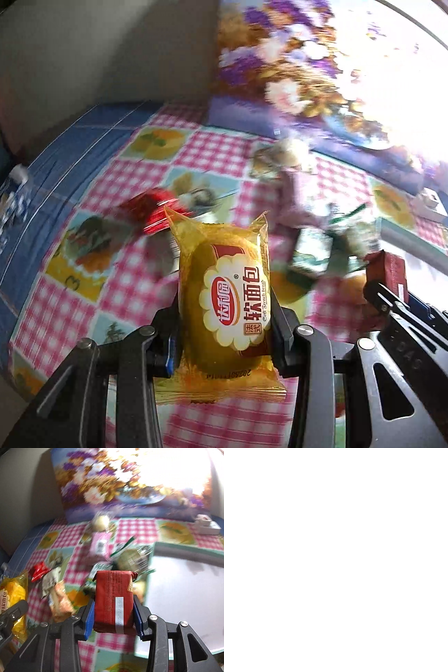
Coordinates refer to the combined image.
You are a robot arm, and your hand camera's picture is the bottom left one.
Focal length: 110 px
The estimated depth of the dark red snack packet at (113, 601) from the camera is 10 cm.
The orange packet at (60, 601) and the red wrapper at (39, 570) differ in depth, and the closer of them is the orange packet.
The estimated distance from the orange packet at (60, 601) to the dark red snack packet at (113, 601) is 13 cm.
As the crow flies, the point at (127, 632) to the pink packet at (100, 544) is 20 cm.
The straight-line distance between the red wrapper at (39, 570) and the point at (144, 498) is 39 cm.
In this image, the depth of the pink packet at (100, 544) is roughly 25 cm.
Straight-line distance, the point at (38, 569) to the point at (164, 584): 32 cm.
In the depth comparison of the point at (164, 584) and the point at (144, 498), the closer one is the point at (164, 584).
